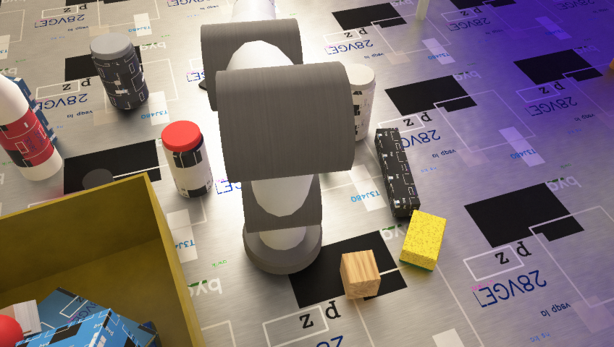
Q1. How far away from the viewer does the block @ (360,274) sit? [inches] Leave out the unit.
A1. 27.9

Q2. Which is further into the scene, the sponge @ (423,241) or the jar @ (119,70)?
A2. jar

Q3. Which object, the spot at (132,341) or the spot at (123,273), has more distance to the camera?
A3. spot at (123,273)

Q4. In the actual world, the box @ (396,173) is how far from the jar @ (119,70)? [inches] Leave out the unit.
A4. 23.9

